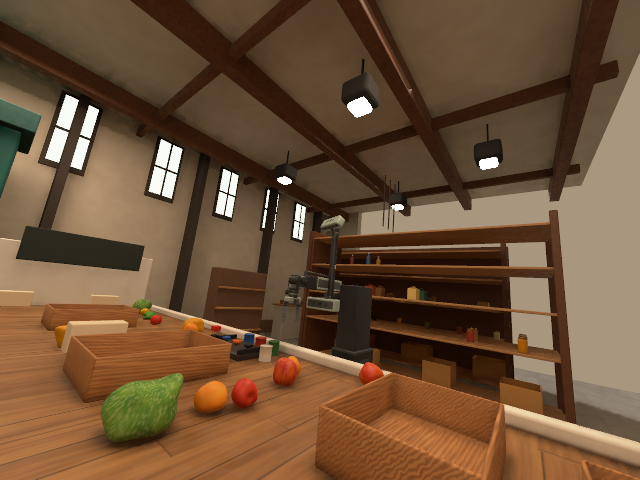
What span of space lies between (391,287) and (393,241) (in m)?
2.011

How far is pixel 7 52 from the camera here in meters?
3.330

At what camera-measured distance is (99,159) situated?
15.577 feet

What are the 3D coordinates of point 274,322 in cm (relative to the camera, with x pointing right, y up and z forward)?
(-119.8, -217.2, 678.5)

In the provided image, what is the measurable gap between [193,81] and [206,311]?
13.019ft

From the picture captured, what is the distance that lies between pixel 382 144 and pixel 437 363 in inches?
149.86

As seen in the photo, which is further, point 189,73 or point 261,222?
point 261,222

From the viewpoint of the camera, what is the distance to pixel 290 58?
11.213 ft

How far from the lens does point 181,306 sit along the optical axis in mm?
5428

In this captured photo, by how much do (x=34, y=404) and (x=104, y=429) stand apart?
39.3 centimetres

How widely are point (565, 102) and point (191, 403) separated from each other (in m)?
5.274

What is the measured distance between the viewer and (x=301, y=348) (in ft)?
5.783

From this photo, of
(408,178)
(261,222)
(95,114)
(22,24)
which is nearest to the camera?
(22,24)

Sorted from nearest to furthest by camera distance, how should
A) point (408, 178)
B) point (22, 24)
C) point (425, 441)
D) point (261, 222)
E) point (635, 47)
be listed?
point (425, 441)
point (635, 47)
point (22, 24)
point (408, 178)
point (261, 222)

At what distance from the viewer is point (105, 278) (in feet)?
10.971

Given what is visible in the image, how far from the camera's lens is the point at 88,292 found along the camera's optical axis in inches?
126.28

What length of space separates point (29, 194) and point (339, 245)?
5.479m

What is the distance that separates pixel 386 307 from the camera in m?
6.615

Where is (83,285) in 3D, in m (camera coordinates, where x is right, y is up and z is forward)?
(-2.913, -0.560, 3.174)

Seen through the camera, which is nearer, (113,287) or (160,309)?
(160,309)

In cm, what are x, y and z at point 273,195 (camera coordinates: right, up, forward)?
(-138.9, 133.0, 770.0)

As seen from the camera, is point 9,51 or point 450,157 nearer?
point 9,51

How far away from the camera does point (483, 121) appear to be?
4229 millimetres
